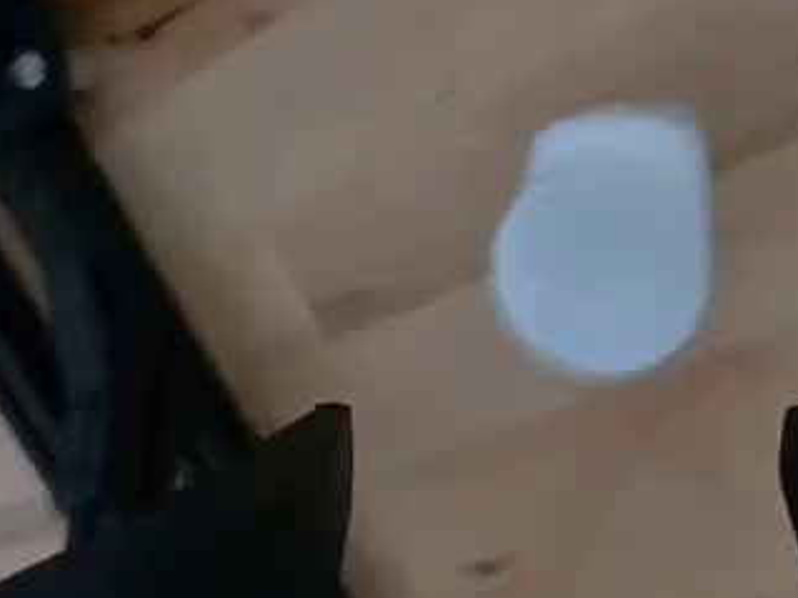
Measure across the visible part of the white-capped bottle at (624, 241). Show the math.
Actual span ~ 4.1 cm
Opposite edges: (491, 241), (711, 241)
Span in the image = 711 - 491 = 220 px
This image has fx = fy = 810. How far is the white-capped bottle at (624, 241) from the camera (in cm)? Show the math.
Distance from the camera = focal length * actual span / span in the image = 810 * 4.1 / 220 = 15.1 cm
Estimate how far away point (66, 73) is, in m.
0.240
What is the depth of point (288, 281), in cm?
26.1
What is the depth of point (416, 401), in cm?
26.5
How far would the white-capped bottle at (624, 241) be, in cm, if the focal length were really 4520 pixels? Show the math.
Distance from the camera = focal length * actual span / span in the image = 4520 * 4.1 / 220 = 84.2 cm
